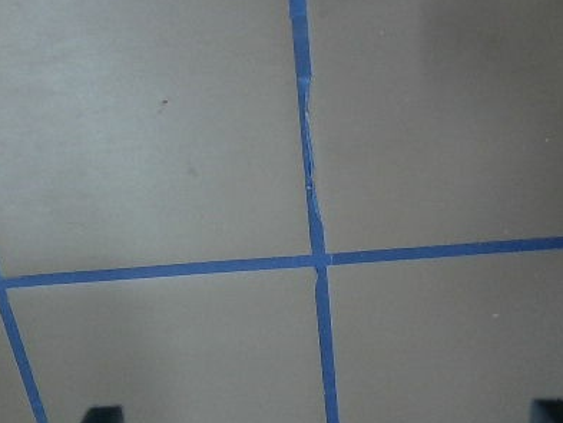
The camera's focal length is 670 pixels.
pixel 386,403 or pixel 473,212 in front:
pixel 473,212
distance camera to pixel 291,65 (inches):
16.6
depth to pixel 198,244 (inches):
19.0
distance camera to pixel 22,37 (inches):
16.5
camera-to-pixel 62,89 distance (inches):
17.1
